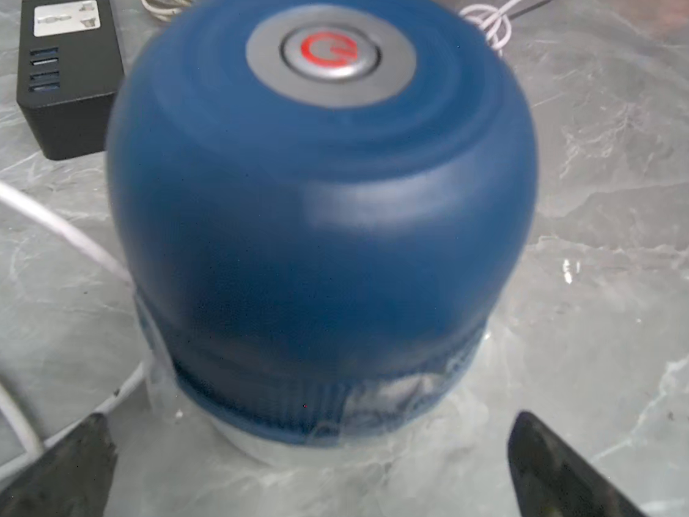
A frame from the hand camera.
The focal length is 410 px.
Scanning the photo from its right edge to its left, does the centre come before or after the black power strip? Before
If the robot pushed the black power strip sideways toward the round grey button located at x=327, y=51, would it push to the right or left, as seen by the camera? Right
